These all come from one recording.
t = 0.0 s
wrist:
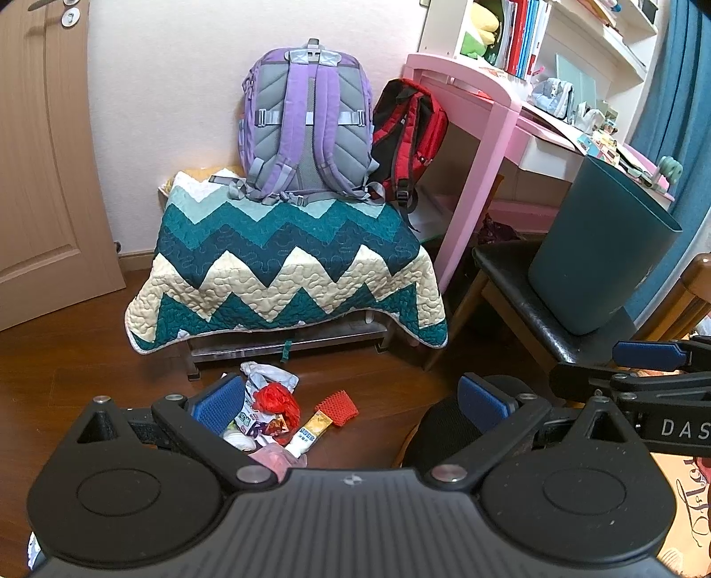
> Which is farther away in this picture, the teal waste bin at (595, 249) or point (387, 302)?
point (387, 302)
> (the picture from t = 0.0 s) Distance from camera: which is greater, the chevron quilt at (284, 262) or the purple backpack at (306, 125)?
purple backpack
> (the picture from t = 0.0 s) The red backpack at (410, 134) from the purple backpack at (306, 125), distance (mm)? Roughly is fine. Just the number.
261
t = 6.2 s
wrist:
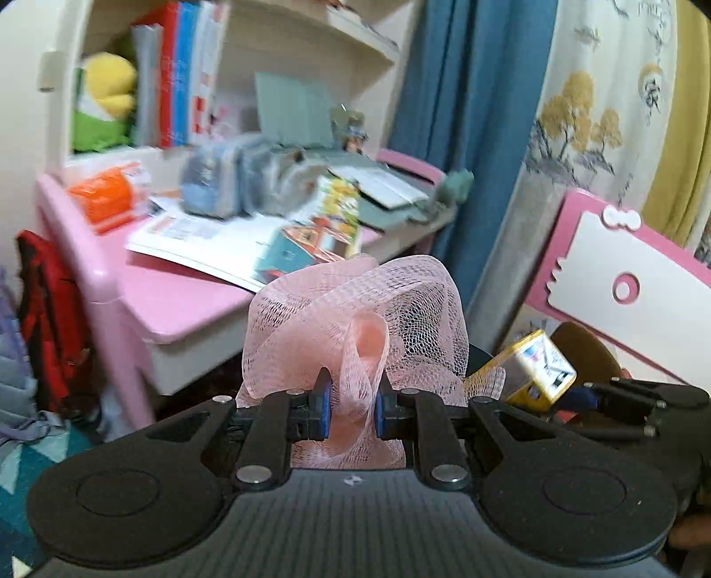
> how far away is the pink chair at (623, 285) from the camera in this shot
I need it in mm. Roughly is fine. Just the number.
835
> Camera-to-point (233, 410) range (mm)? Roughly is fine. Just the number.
90
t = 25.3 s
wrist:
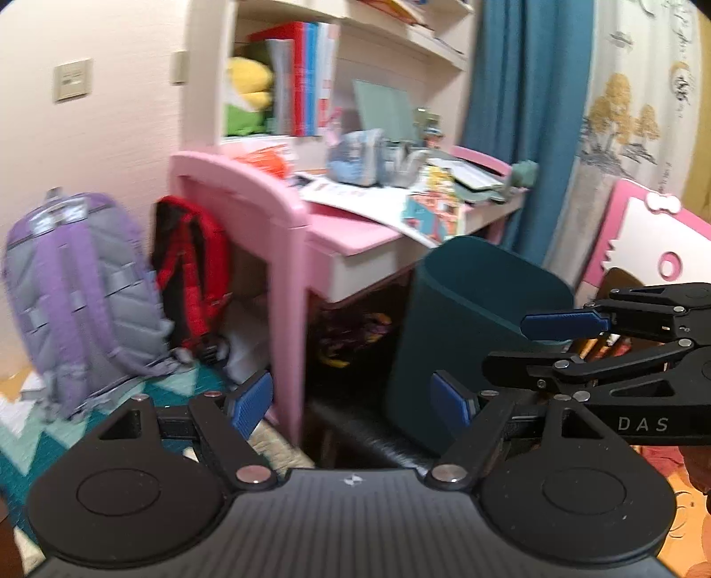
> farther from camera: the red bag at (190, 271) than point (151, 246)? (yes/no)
No
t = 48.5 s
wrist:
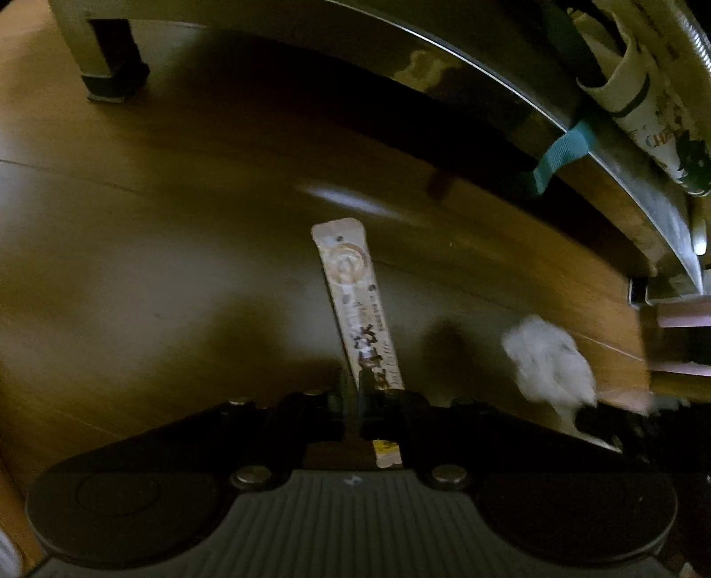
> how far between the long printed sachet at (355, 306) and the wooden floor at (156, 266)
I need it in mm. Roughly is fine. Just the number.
114
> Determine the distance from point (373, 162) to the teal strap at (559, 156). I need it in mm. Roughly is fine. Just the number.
116
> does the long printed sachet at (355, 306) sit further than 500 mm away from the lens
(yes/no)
No
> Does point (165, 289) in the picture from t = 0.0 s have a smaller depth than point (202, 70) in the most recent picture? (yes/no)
No
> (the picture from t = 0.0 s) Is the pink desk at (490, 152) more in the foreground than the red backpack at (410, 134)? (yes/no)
Yes
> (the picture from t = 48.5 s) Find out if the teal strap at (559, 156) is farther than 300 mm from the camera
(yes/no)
No
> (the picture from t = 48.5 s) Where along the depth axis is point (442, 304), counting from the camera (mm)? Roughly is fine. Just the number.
212
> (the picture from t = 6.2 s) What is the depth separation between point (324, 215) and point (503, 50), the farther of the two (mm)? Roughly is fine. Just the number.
304
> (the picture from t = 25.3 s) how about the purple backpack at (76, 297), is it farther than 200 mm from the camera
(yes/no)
Yes
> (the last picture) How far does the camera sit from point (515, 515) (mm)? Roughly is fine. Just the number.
44
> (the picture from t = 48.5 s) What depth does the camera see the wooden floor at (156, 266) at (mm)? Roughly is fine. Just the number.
157
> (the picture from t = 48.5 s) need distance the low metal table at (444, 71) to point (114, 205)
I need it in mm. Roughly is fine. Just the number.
181
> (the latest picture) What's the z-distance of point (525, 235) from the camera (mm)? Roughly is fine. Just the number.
244
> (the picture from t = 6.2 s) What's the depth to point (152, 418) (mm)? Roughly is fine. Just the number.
362
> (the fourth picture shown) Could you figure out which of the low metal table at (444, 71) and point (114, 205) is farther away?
point (114, 205)
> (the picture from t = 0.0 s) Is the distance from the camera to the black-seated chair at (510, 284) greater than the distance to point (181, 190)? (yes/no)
No
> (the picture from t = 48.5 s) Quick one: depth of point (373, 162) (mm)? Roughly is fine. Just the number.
203
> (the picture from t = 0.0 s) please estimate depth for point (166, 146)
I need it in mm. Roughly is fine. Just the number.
784
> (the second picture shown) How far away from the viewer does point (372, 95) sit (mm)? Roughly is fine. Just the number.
1086
